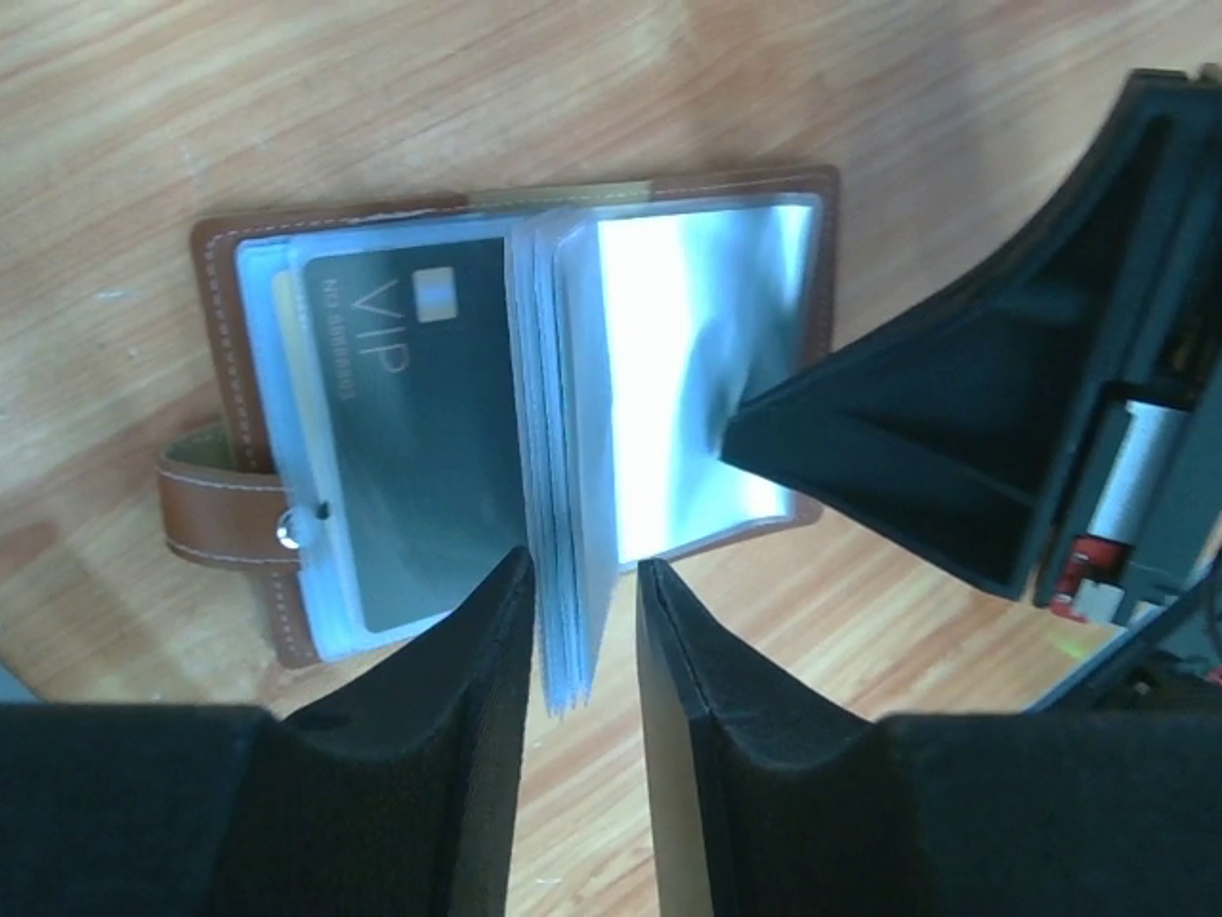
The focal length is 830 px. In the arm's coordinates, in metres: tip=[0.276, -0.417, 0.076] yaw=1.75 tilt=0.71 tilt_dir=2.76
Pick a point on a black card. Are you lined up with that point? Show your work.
Black card: pixel (411, 304)
Where the gripper would land, going straight down: (500, 488)
Error right in the picture ~ -0.020 m
Error up in the picture ~ 0.043 m
Picture right, in the arm's axes = (cos(yaw), sin(yaw)) = (cos(1.75), sin(1.75)) = (-0.178, 0.984)
Picture up, in the arm's axes = (-sin(yaw), cos(yaw)) = (-0.984, -0.178)
Move = error right * picture right + error up * picture up = -0.020 * (-0.178, 0.984) + 0.043 * (-0.984, -0.178) = (-0.039, -0.027) m
Target = tip + move = (0.276, -0.417) + (-0.039, -0.027) = (0.237, -0.444) m
Length of the move = sqrt((-0.039)**2 + (-0.027)**2) = 0.047 m
Lined up (within 0.02 m)? 0.047 >= 0.02, so no
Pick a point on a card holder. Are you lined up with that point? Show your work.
Card holder: pixel (495, 352)
Where the gripper would land, going straight down: (500, 488)
Error right in the picture ~ -0.001 m
Error up in the picture ~ 0.032 m
Picture right, in the arm's axes = (cos(yaw), sin(yaw)) = (cos(1.75), sin(1.75)) = (-0.178, 0.984)
Picture up, in the arm's axes = (-sin(yaw), cos(yaw)) = (-0.984, -0.178)
Move = error right * picture right + error up * picture up = -0.001 * (-0.178, 0.984) + 0.032 * (-0.984, -0.178) = (-0.031, -0.007) m
Target = tip + move = (0.276, -0.417) + (-0.031, -0.007) = (0.245, -0.424) m
Length of the move = sqrt((-0.031)**2 + (-0.007)**2) = 0.032 m
Lined up (within 0.02 m)? 0.032 >= 0.02, so no
